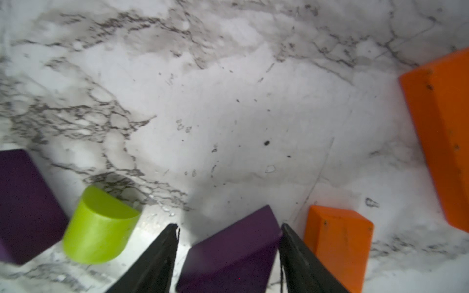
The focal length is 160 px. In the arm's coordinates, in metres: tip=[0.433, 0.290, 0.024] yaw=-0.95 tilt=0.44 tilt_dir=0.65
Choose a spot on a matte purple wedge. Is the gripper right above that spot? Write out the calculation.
Matte purple wedge: at (234, 253)
Spot straight below the gripper: (230, 236)
Error right in the image ≈ 0.002 m
Error up in the image ≈ -0.002 m
Image right, in the arm's axes = (cos(yaw), sin(yaw)) = (cos(-0.95), sin(-0.95)) = (0.582, -0.813)
Image up, in the arm's axes = (-sin(yaw), cos(yaw)) = (0.813, 0.582)
Move = error right × image right + error up × image up = 0.002 × (0.582, -0.813) + (-0.002) × (0.813, 0.582) = (0.000, -0.003) m
Target = tip + move = (0.433, 0.290) + (0.000, -0.003) = (0.433, 0.287) m
Length of the move = √(0.000² + (-0.003)²) = 0.003 m
Lined up (within 0.02 m)? 0.003 < 0.02, so yes
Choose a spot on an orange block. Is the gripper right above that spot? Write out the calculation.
Orange block: at (340, 241)
Spot straight below the gripper: (230, 236)
Error right in the image ≈ 0.059 m
Error up in the image ≈ 0.002 m
Image right, in the arm's axes = (cos(yaw), sin(yaw)) = (cos(-0.95), sin(-0.95)) = (0.582, -0.813)
Image up, in the arm's axes = (-sin(yaw), cos(yaw)) = (0.813, 0.582)
Move = error right × image right + error up × image up = 0.059 × (0.582, -0.813) + 0.002 × (0.813, 0.582) = (0.036, -0.047) m
Target = tip + move = (0.433, 0.290) + (0.036, -0.047) = (0.469, 0.243) m
Length of the move = √(0.036² + (-0.047)²) = 0.059 m
Lined up (within 0.02 m)? 0.059 ≥ 0.02, so no
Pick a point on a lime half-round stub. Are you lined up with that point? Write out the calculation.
Lime half-round stub: at (99, 225)
Spot straight below the gripper: (230, 236)
Error right in the image ≈ -0.070 m
Error up in the image ≈ 0.008 m
Image right, in the arm's axes = (cos(yaw), sin(yaw)) = (cos(-0.95), sin(-0.95)) = (0.582, -0.813)
Image up, in the arm's axes = (-sin(yaw), cos(yaw)) = (0.813, 0.582)
Move = error right × image right + error up × image up = -0.070 × (0.582, -0.813) + 0.008 × (0.813, 0.582) = (-0.034, 0.062) m
Target = tip + move = (0.433, 0.290) + (-0.034, 0.062) = (0.399, 0.352) m
Length of the move = √((-0.034)² + 0.062²) = 0.071 m
Lined up (within 0.02 m)? 0.071 ≥ 0.02, so no
